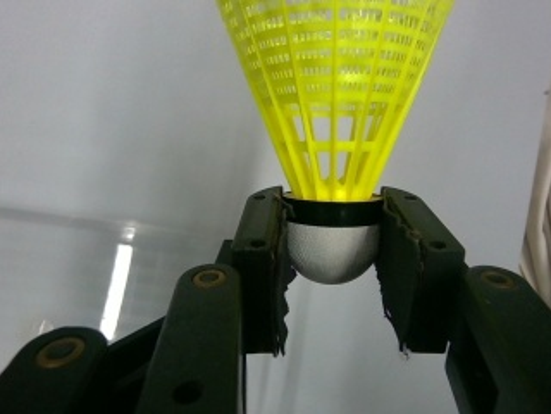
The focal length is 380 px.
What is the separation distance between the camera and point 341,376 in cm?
24.2

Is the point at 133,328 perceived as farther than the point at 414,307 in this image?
Yes

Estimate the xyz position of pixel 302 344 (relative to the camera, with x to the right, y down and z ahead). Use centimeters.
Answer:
(1.8, 8.9, 24.2)

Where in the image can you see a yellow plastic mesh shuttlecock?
(333, 130)

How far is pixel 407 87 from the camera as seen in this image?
8.1 cm

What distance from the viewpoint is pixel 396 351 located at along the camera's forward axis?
24.2cm

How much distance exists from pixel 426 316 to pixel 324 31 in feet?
0.20

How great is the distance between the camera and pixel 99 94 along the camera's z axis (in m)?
0.24

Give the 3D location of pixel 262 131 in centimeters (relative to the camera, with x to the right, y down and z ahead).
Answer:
(-0.8, -4.8, 24.3)

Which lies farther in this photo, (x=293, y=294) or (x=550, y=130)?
(x=550, y=130)

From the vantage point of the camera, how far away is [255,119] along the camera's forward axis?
243 millimetres

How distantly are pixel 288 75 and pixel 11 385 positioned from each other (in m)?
0.07

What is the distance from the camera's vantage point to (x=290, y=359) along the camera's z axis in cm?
24.2

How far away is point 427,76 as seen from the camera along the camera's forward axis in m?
0.24

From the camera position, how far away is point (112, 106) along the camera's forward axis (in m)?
0.24

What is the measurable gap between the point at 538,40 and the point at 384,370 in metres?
0.24

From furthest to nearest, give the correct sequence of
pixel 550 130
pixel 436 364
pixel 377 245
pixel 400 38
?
pixel 550 130 → pixel 436 364 → pixel 377 245 → pixel 400 38

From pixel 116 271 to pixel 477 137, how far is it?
0.25 m
